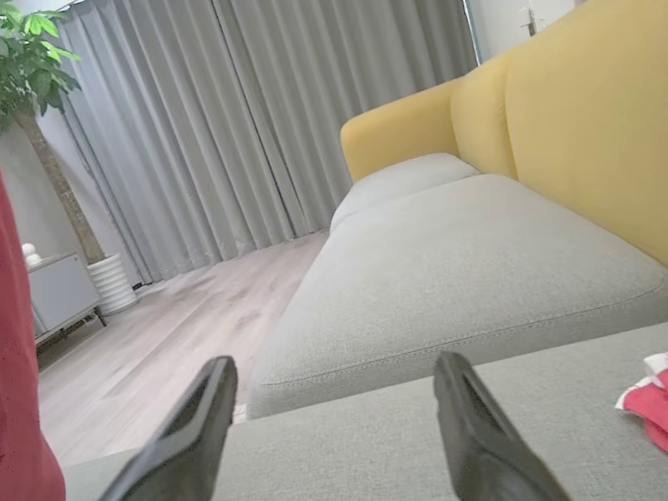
deeper of the spot at pixel (134,285) and the spot at pixel (482,134): spot at pixel (134,285)
the spot at pixel (16,2) depth (from camera) (m): 3.68
the spot at pixel (648,126) camera distance (m): 0.63
the spot at pixel (359,289) depth value (m): 0.74
range to the spot at pixel (294,117) (m): 3.64
depth to the spot at pixel (144,0) (m): 3.59
